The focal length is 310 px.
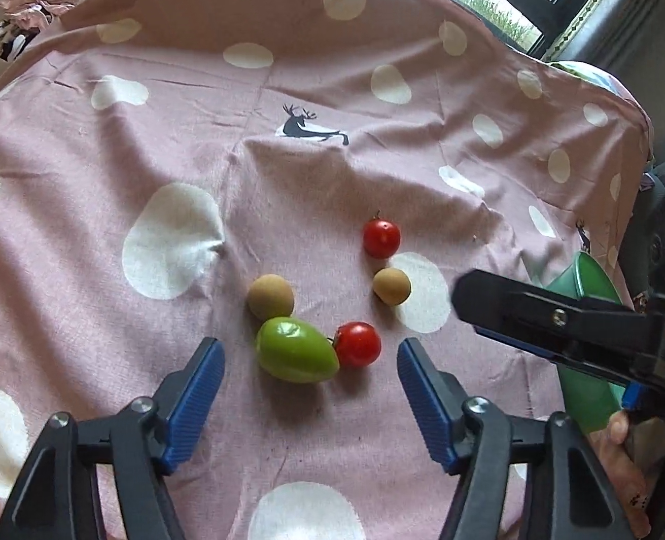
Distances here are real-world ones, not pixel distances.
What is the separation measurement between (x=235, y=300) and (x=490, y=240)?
0.25 m

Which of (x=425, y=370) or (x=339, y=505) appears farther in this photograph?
(x=339, y=505)

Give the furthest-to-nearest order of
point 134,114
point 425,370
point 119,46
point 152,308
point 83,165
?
point 119,46, point 134,114, point 83,165, point 152,308, point 425,370

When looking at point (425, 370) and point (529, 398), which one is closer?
point (425, 370)

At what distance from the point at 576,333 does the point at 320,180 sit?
196mm

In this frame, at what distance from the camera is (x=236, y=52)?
32.0 centimetres

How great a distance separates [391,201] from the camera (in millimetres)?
251

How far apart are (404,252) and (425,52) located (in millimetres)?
363

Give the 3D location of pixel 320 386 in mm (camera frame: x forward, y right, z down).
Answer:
(172, -7, 67)

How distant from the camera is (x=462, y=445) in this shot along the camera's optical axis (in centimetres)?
6.3

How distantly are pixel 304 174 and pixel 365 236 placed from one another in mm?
65

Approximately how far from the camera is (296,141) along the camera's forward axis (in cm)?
22.4

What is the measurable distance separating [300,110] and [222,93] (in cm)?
8.6

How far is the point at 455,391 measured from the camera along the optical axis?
0.268 ft

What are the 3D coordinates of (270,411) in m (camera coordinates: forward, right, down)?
(0.153, -0.032, 0.076)

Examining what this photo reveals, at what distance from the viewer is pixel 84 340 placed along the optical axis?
11.1 cm

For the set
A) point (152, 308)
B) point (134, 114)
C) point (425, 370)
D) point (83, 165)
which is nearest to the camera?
point (425, 370)

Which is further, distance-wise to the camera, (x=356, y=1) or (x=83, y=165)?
(x=356, y=1)

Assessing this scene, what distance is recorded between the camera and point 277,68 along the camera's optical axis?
33.0cm

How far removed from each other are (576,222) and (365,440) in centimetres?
61.7

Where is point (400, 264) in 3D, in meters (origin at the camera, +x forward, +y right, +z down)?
(0.247, 0.055, -0.004)

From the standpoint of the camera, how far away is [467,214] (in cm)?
28.1

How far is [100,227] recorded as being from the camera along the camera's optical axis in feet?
0.50
